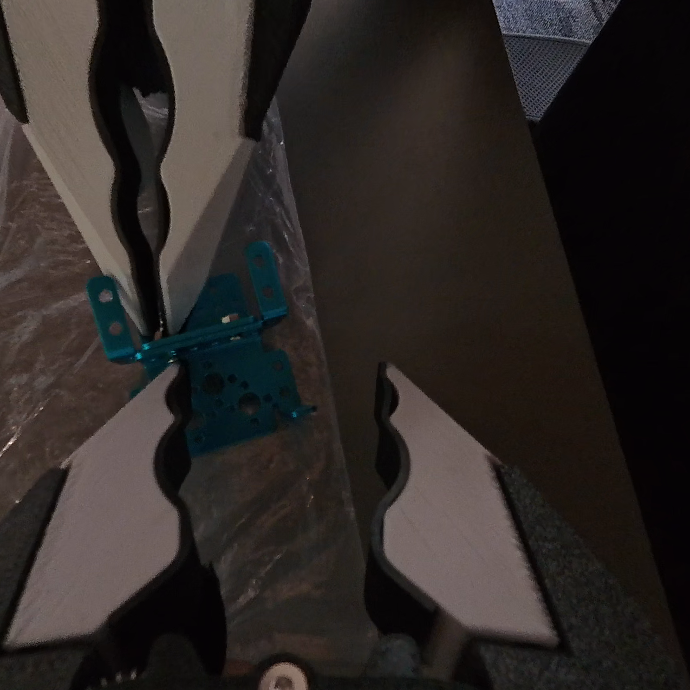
**Question:** Report the depth value at the blue perforated metal bracket at <236, 394>. No need to be exact.
**Answer:** I'd estimate 0.15 m.

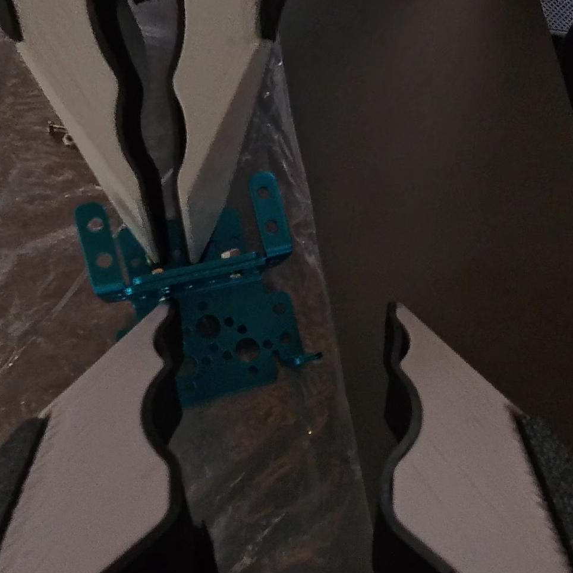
**Question:** Report the depth value at the blue perforated metal bracket assembly at <226, 336>. No need to be exact.
**Answer:** I'd estimate 0.16 m.

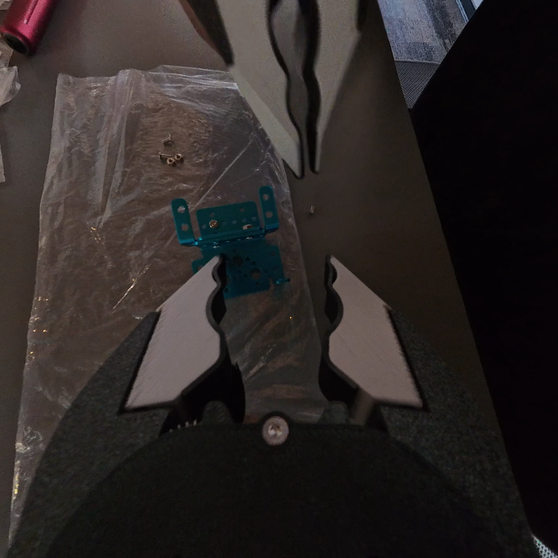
**Question:** Report the depth value at the blue metal bracket assembly at <238, 238>. No need to be exact.
**Answer:** I'd estimate 0.14 m.

